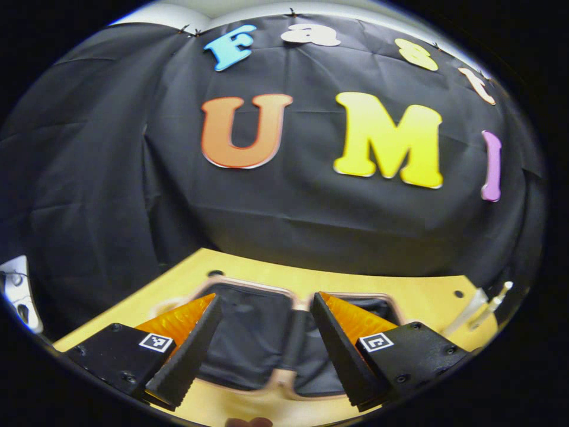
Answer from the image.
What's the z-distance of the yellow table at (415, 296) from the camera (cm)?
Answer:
41.4 centimetres
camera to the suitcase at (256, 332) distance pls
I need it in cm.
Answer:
24.5 centimetres
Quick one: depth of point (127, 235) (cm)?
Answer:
45.7 centimetres
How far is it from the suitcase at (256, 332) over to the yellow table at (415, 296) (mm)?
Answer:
480 millimetres
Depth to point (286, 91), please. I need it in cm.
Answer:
43.3 centimetres
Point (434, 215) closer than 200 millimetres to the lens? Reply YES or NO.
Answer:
NO
